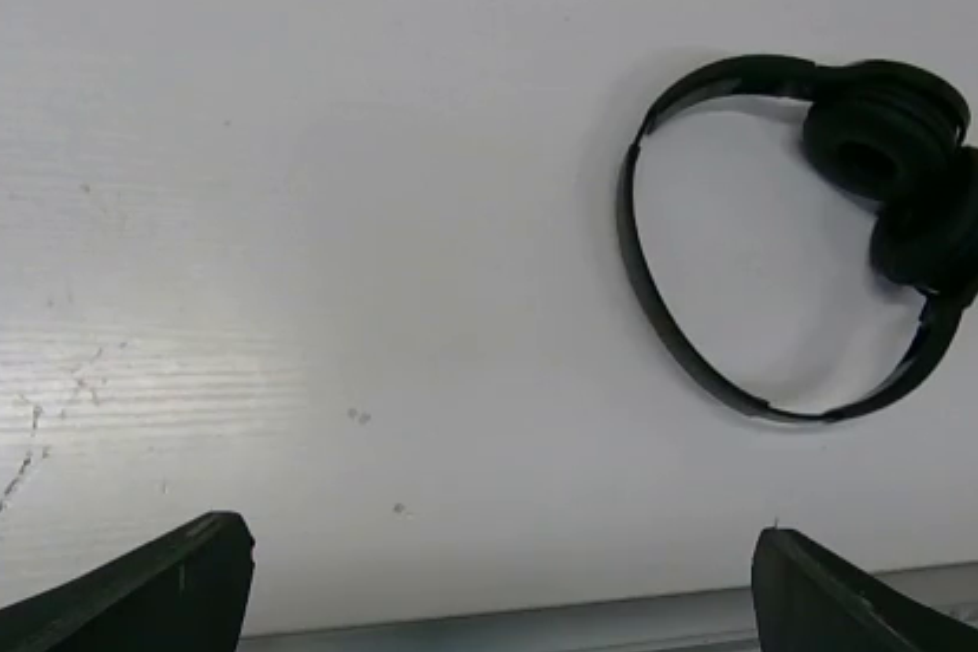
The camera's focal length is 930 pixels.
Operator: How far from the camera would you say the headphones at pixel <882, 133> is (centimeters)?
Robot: 39.7 cm
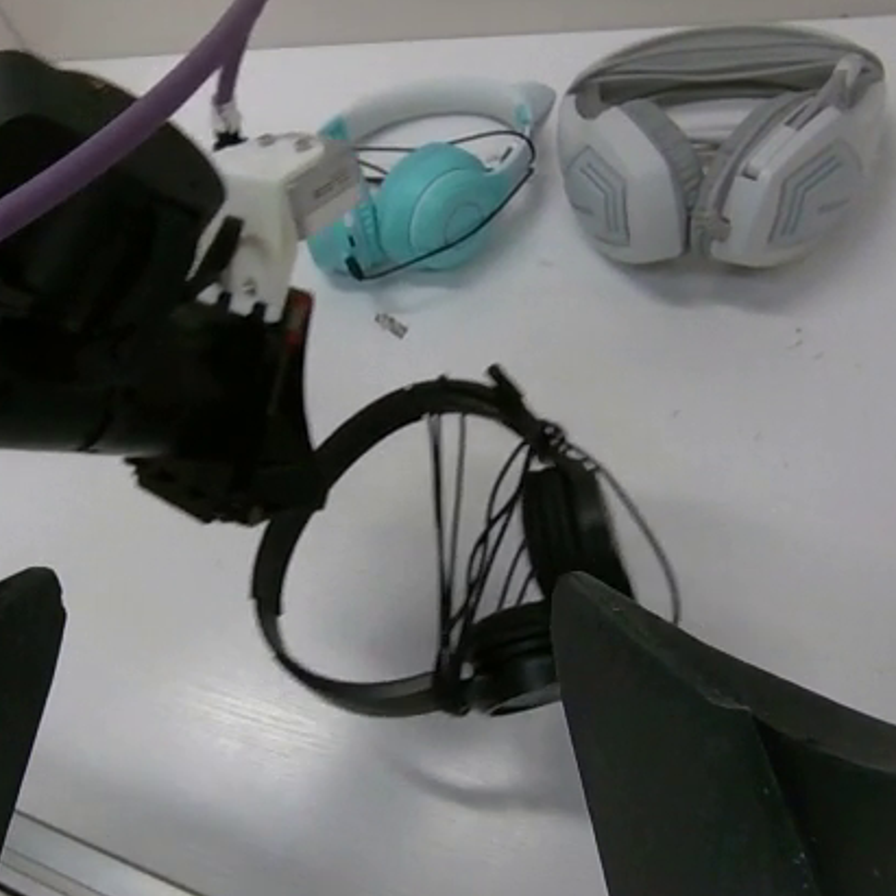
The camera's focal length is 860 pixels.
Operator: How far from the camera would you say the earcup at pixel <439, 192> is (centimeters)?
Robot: 55.9 cm
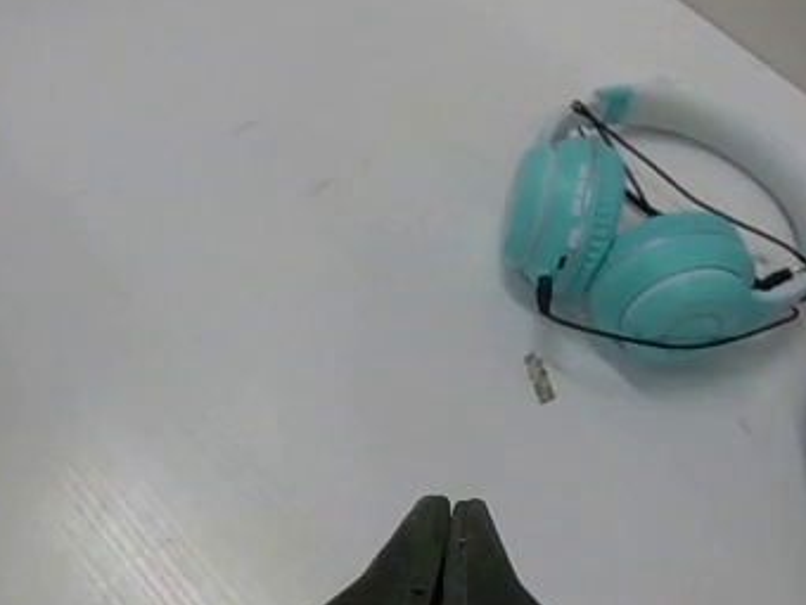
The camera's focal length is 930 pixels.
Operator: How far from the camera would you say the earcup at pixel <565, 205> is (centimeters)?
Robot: 46.9 cm
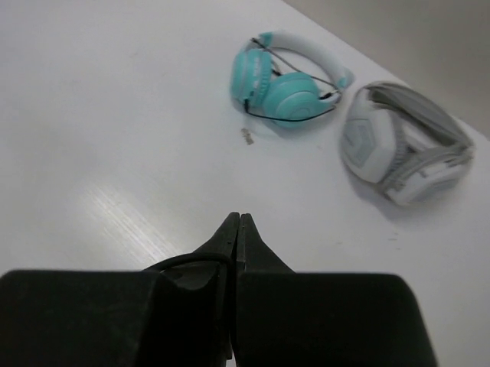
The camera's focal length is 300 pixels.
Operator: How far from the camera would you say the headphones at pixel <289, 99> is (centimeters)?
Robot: 41.5 cm
